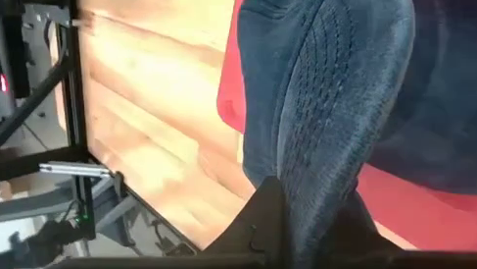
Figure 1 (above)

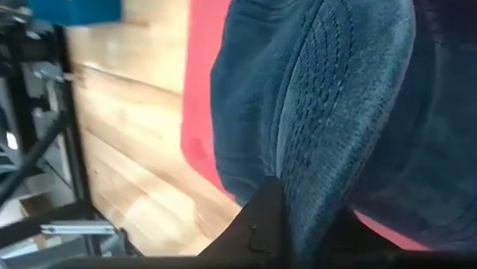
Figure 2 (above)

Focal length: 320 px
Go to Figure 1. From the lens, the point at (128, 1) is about 53.9 cm away.
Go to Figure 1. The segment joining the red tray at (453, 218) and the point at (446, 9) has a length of 17.0 cm.
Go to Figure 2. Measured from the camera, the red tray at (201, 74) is 35.3 cm away.
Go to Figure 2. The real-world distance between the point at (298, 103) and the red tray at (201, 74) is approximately 26.5 cm.
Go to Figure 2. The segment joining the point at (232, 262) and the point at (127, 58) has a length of 48.3 cm.
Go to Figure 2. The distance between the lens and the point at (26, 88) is 96.5 cm.
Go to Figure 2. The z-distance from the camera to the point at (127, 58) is 47.3 cm.
